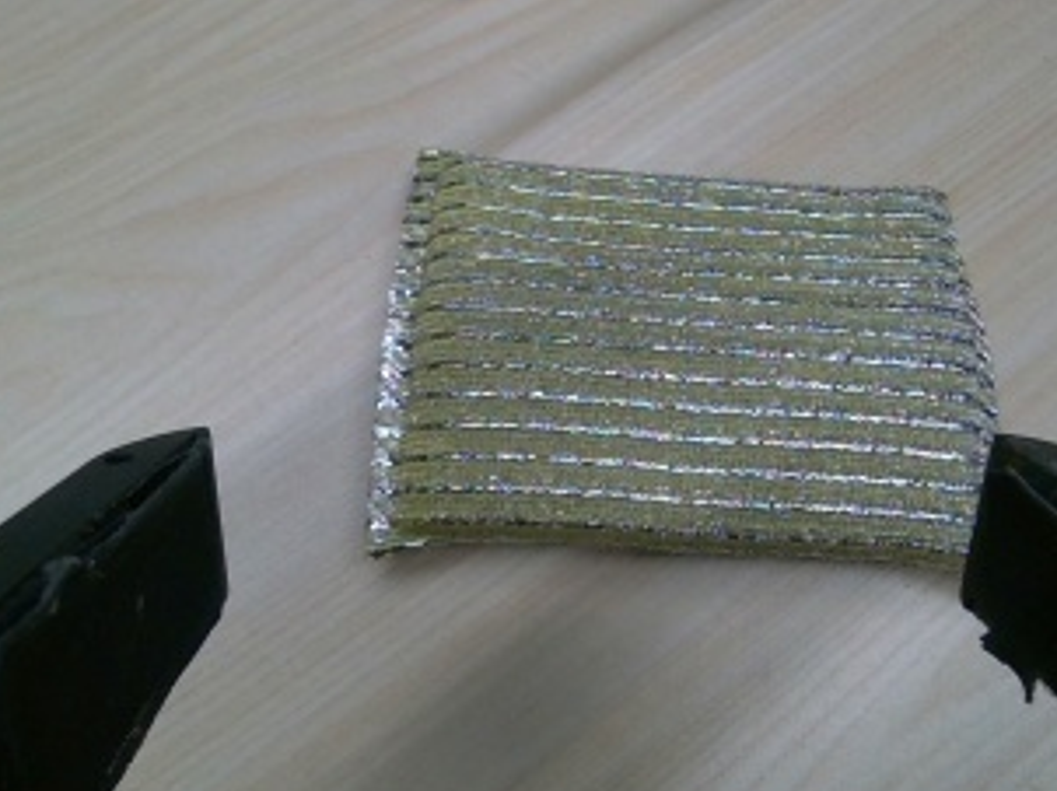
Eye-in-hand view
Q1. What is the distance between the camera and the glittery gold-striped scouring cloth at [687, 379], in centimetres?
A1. Maybe 15.4 centimetres.

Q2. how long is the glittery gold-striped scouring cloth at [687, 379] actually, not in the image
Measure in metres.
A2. I make the glittery gold-striped scouring cloth at [687, 379] about 0.126 metres.

